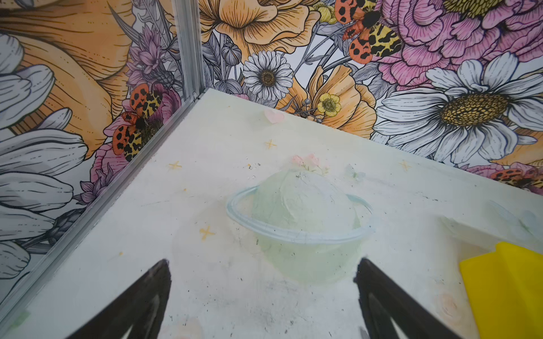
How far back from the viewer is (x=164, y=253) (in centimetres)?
27.2

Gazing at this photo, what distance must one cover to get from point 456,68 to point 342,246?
390 millimetres

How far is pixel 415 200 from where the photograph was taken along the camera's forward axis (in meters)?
0.408

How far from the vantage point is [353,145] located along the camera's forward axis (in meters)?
0.467

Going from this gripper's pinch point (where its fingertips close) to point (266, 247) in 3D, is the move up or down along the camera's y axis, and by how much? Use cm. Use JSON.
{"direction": "down", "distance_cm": 7.2}

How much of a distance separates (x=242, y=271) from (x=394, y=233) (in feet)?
0.923

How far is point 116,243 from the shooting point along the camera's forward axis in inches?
10.61

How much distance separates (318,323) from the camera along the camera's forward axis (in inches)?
9.87

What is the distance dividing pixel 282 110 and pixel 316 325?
446mm

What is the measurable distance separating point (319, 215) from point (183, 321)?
24.7cm

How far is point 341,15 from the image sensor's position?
362 mm

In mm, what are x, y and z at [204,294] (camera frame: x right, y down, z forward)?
(-82, 160, 250)

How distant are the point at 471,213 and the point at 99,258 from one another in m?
0.687

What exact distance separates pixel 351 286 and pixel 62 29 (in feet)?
1.612

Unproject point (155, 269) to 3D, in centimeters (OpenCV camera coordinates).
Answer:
(-4.9, 4.3, 8.3)

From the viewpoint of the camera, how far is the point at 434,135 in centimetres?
46.3

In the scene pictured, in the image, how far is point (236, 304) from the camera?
250mm

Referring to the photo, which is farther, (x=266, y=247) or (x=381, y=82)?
(x=381, y=82)

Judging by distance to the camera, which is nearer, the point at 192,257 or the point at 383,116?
the point at 192,257

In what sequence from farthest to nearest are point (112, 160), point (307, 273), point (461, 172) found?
1. point (461, 172)
2. point (112, 160)
3. point (307, 273)

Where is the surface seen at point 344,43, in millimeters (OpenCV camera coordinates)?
(160, -232, 390)

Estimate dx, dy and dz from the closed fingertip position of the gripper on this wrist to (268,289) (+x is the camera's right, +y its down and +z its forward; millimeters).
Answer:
(4, 113, 171)

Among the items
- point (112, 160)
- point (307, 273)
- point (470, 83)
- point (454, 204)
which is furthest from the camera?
point (454, 204)

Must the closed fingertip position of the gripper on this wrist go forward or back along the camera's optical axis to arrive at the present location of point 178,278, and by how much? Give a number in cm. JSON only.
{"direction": "forward", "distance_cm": 16.2}

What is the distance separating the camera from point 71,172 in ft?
0.917

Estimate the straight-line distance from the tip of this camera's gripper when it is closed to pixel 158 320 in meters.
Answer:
0.049

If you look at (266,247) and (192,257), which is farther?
(266,247)
